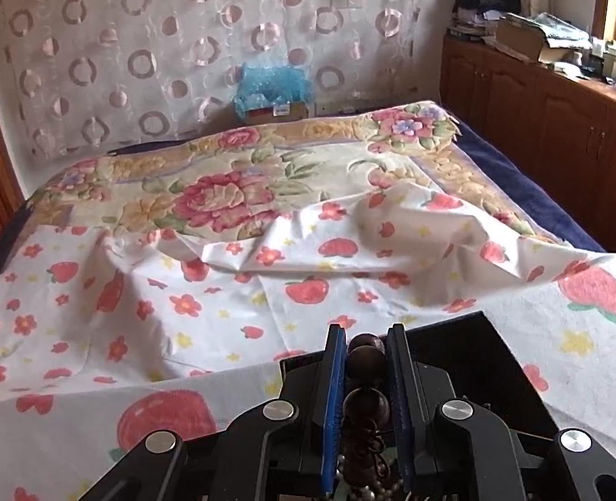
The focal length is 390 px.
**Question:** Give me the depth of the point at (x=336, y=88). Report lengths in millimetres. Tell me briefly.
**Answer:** From the lens, the point at (x=336, y=88) is about 1898mm away.

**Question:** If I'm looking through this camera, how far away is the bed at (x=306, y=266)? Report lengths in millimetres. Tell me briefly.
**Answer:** The bed at (x=306, y=266) has a depth from the camera of 743mm.

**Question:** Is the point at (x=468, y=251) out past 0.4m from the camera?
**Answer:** Yes

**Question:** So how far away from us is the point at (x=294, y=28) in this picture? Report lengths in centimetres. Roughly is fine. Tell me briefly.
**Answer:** The distance from the camera to the point at (x=294, y=28) is 170cm.

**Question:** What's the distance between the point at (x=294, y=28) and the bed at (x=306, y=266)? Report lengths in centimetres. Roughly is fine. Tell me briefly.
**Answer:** The actual distance between the point at (x=294, y=28) and the bed at (x=306, y=266) is close to 148cm.

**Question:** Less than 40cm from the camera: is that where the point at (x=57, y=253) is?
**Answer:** No

